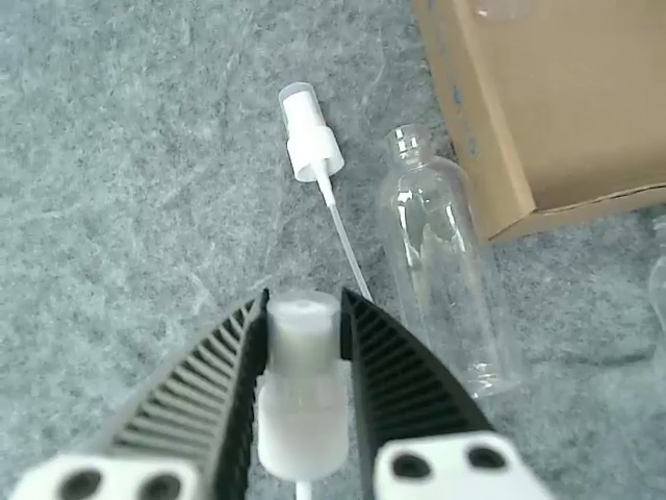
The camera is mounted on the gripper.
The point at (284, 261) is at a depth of 21 cm.
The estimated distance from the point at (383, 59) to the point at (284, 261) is 11 cm.
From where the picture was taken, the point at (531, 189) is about 22 cm away.
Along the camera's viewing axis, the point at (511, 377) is 20 cm out.
